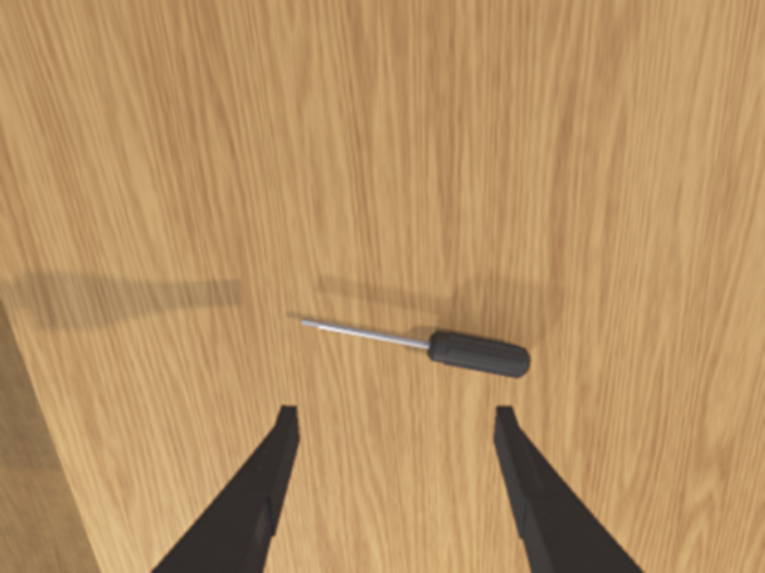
What move in the gripper's own frame would carry the fingertips to the surface at <429, 149>?
1: right by 2 centimetres, up by 7 centimetres and forward by 12 centimetres 2: right by 2 centimetres, down by 7 centimetres and forward by 12 centimetres
1: right by 2 centimetres, up by 7 centimetres and forward by 12 centimetres
State the lateral offset of the screwdriver with respect to the gripper tips.
1: right by 3 centimetres 2: left by 3 centimetres
1: right by 3 centimetres
If the gripper were to line up with the surface at <199, 152>, would it shift left or right?
1: left 2: right
1: left
Is the surface at <495, 478> on the left or right of the gripper as seen in the photo?
1: right 2: left
1: right
how far ahead of the gripper tips is the screwdriver along its axis
1: 3 centimetres 2: 10 centimetres 3: 20 centimetres 4: 5 centimetres
2: 10 centimetres
